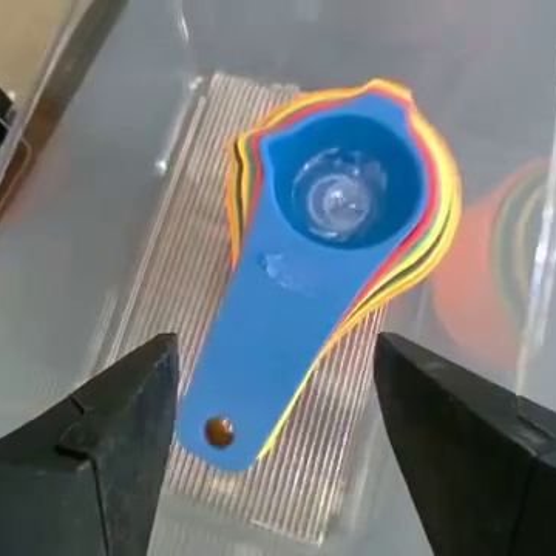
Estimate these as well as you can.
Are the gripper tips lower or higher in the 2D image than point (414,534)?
Higher

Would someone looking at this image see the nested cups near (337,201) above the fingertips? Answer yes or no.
Yes

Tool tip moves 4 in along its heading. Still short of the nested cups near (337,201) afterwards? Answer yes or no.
No

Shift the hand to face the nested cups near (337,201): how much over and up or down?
1 in to the right / 1 in up

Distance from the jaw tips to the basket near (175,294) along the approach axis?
5 in

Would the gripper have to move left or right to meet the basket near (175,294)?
Left

